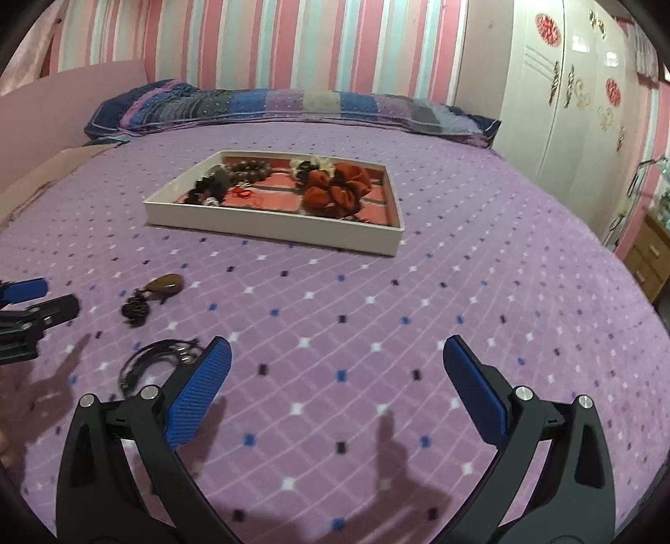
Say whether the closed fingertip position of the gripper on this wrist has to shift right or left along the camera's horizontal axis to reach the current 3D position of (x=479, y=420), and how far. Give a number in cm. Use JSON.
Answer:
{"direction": "right", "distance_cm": 5.0}

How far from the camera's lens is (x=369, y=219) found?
13.67 inches

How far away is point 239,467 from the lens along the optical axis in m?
0.107

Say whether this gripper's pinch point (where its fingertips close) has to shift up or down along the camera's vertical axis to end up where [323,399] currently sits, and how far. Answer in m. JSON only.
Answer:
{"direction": "down", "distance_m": 0.048}

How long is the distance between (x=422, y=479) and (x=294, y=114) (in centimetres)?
117.3

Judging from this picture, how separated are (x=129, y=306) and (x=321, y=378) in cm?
16.9

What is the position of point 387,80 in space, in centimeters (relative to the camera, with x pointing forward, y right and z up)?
(136.6, 35.6, 123.6)

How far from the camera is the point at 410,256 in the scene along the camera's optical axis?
287 mm

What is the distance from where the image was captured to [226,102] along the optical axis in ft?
3.044

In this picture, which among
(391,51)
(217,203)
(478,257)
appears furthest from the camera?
(391,51)

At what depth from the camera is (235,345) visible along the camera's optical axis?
0.174 metres

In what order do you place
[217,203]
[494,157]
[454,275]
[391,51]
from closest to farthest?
[454,275] → [217,203] → [494,157] → [391,51]

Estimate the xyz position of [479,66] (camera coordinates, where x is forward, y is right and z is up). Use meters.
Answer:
(1.023, 0.880, 1.218)

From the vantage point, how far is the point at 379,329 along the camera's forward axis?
200mm

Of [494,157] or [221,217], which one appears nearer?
[221,217]

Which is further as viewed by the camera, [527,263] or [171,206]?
[527,263]

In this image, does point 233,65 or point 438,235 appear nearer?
point 438,235

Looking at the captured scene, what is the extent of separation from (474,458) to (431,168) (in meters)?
0.610

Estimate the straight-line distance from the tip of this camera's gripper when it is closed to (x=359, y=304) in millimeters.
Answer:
95

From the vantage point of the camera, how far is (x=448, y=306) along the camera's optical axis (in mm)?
225

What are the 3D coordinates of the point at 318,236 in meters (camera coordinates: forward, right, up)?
(0.276, -0.017, 0.033)

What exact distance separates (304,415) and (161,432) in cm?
10.8

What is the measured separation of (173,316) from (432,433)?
0.212 m

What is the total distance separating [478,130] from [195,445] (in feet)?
4.876

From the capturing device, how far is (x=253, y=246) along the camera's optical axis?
0.274 m

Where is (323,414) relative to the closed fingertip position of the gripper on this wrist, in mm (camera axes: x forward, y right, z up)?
(12, -8, -55)

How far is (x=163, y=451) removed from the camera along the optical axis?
0.041 meters
